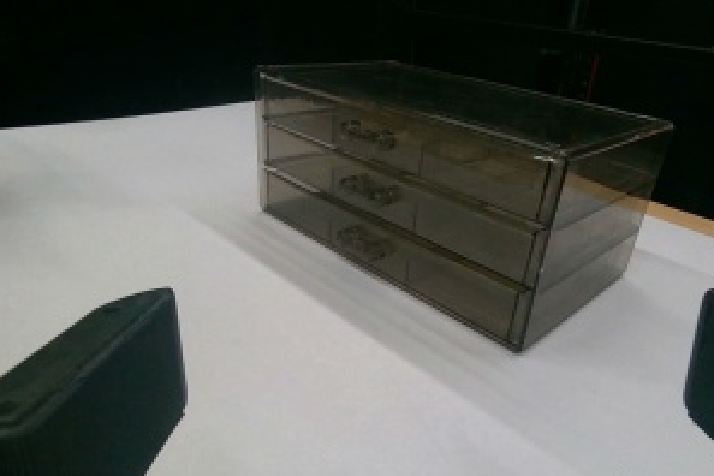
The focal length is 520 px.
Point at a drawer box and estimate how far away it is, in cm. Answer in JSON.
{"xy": [472, 183], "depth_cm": 25.5}
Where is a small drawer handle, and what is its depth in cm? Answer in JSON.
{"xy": [357, 133], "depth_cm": 30.1}
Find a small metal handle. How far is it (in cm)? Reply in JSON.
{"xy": [369, 246], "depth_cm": 32.1}
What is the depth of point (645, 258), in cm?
37.7
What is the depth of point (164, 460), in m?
0.195
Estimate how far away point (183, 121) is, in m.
0.612
